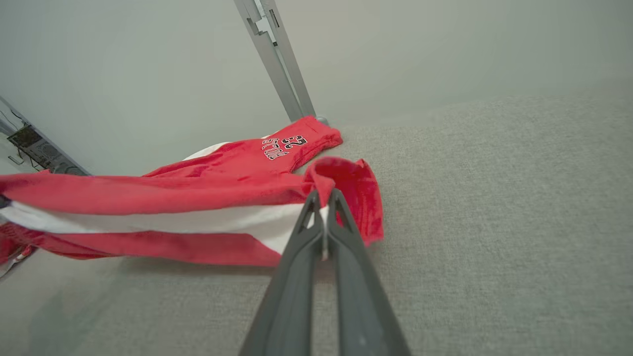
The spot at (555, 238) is 0 cm above the tabletop.
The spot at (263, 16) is 13 cm above the tabletop.
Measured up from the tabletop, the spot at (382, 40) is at 2 cm.
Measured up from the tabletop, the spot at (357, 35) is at 4 cm.
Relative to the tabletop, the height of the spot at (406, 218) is 0 cm.
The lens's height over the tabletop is 17 cm.
